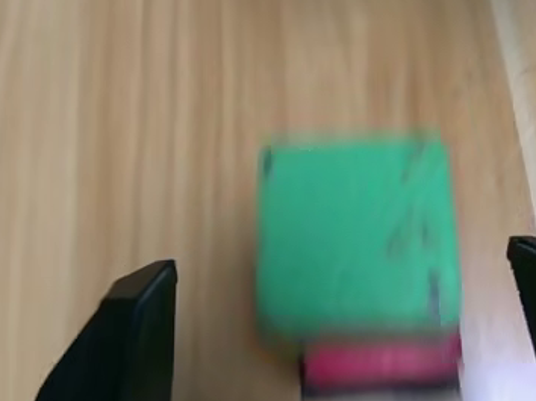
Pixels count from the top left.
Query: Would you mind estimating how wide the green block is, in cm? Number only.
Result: 4.1
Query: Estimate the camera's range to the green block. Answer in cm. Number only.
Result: 12.7
